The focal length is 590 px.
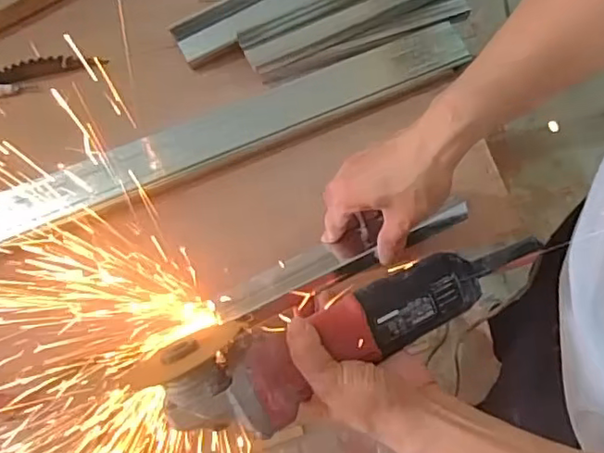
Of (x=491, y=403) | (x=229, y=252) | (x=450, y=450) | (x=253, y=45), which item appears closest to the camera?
(x=450, y=450)

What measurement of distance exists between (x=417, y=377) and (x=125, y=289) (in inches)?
10.37

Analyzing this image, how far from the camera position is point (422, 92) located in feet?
1.93

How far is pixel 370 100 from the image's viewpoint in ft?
1.91

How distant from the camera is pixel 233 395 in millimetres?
432

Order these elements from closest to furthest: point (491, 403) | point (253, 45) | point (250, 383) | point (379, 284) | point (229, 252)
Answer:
point (250, 383) → point (379, 284) → point (229, 252) → point (253, 45) → point (491, 403)

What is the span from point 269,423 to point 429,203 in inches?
7.91

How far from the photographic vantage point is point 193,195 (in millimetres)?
560

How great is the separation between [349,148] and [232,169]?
11.6cm

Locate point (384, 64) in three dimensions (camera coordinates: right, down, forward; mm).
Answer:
(85, -165, 592)

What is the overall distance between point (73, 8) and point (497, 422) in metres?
0.58

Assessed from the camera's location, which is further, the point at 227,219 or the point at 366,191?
the point at 227,219

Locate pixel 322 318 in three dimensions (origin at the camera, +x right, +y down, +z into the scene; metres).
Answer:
(0.017, 0.073, 0.470)

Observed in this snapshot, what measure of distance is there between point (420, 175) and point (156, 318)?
26.2cm

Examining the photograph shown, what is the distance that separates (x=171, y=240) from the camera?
0.54 meters

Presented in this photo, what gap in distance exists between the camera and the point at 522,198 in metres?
1.34

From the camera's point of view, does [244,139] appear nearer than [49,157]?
Yes

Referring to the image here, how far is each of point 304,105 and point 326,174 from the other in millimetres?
72

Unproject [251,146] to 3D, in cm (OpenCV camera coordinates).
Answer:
(-4.8, -7.7, 56.9)

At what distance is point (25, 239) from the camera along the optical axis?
1.771ft

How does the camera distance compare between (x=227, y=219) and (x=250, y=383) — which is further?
(x=227, y=219)

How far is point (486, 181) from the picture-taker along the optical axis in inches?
21.96

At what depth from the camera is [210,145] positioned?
0.57m
